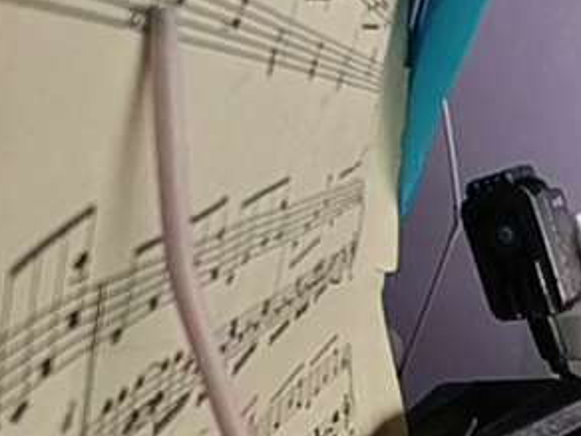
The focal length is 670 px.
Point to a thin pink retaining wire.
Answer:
(195,315)

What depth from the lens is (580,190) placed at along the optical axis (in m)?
0.706

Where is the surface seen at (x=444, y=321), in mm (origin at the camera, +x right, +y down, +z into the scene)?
(192, 129, 812)

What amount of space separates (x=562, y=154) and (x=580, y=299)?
54.2 centimetres

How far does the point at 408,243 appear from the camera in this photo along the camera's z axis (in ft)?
2.684

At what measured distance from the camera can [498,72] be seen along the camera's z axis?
0.727 meters

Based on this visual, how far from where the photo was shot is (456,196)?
0.764 m

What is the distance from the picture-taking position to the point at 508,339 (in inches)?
30.45

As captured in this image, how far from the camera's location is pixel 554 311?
217 millimetres

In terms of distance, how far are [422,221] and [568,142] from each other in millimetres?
201

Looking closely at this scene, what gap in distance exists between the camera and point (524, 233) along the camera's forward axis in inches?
8.80

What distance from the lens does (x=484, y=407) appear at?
234 mm

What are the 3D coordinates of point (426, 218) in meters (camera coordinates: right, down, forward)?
(0.165, 0.000, 0.800)
